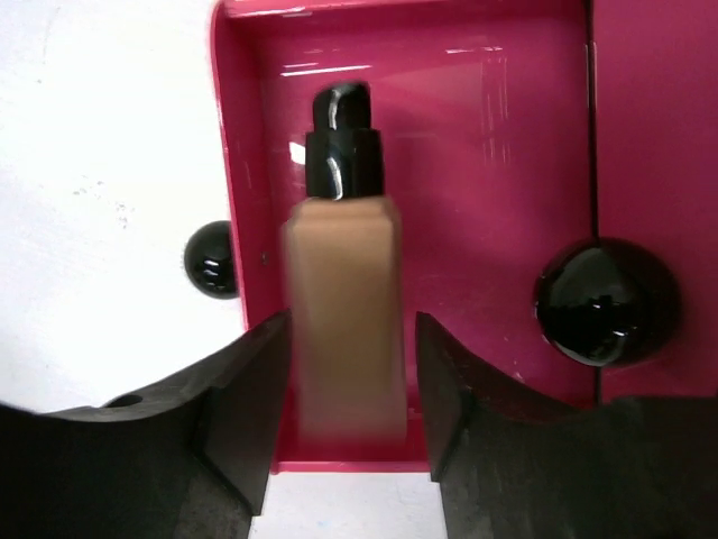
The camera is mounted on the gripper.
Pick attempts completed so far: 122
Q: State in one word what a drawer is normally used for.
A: Storage
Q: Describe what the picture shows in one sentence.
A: A black two-fingered gripper is positioned over a bottle with a tan body and a black top, above a glossy pink drawer with round black knobs nearby.
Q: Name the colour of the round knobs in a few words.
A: Glossy black
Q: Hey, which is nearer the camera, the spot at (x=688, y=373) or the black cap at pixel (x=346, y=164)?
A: spot at (x=688, y=373)
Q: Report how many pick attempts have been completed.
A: 122 pick attempts
